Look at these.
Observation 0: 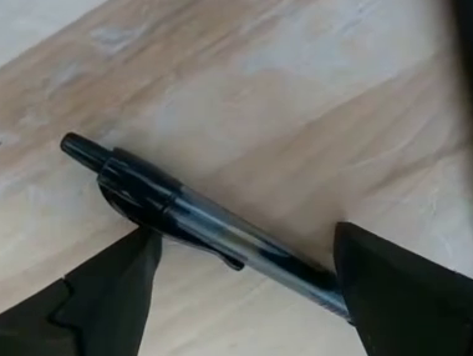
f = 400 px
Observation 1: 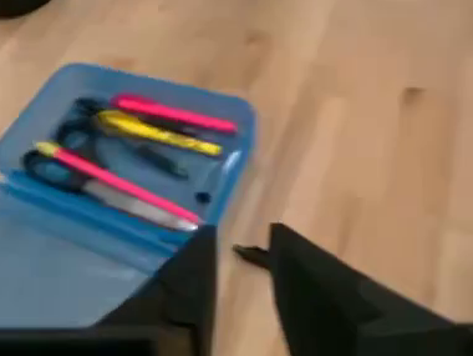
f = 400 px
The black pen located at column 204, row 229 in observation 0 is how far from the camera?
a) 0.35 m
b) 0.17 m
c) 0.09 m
c) 0.09 m
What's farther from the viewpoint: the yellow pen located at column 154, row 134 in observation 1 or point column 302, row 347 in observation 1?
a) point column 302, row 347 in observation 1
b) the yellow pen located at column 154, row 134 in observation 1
b) the yellow pen located at column 154, row 134 in observation 1
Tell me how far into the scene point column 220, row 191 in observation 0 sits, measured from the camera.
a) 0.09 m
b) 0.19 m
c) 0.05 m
a) 0.09 m
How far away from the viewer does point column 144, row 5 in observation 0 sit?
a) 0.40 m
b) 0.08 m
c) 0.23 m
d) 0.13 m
b) 0.08 m
